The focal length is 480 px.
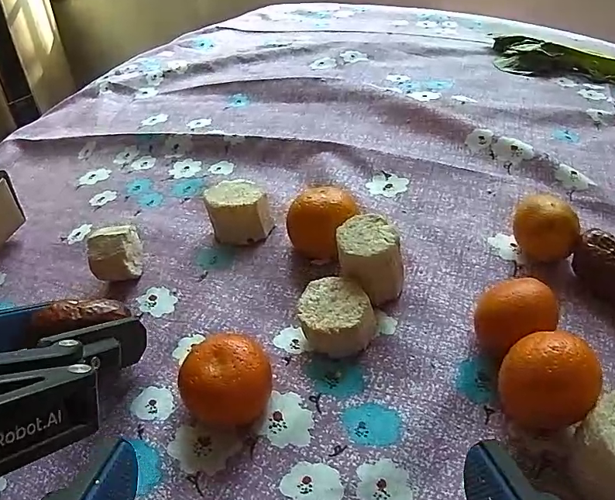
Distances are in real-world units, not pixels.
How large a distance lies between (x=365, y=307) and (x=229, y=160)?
17.8 cm

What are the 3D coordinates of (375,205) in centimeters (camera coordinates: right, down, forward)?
(3.6, -2.4, 25.1)

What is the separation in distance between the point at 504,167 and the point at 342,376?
7.04 inches

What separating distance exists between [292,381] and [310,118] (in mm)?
238

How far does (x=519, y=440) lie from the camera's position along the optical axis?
145mm

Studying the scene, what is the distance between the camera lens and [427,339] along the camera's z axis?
7.19 inches

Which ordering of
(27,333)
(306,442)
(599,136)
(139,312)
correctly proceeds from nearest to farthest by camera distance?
(306,442), (27,333), (139,312), (599,136)

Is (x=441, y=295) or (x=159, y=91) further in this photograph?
(x=159, y=91)

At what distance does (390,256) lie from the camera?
189mm

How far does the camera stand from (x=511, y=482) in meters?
0.085

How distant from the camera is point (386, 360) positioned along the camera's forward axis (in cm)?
17.8

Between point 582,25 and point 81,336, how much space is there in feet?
4.231

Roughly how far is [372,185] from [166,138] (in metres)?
0.168

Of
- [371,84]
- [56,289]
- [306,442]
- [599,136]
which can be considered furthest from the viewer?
[371,84]

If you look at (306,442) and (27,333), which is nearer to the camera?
(306,442)

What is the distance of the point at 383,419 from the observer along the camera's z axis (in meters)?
0.158

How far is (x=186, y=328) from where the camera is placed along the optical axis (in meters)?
0.202

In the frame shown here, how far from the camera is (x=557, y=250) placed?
0.646 feet

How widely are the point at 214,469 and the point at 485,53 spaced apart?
48.7cm

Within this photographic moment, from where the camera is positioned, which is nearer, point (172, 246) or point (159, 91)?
point (172, 246)

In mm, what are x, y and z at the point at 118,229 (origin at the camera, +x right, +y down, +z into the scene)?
(-95, -12, 227)

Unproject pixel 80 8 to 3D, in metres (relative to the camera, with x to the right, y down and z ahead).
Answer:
(-0.956, -1.076, 1.703)

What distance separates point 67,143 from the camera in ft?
1.266
